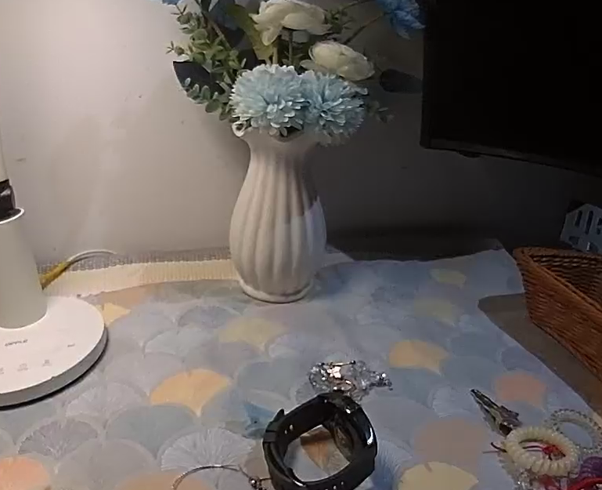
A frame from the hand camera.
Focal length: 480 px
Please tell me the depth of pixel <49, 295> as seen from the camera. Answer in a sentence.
I'd say 43.0 cm.
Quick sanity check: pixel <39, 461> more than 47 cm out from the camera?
No
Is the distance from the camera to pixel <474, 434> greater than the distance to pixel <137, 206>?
No
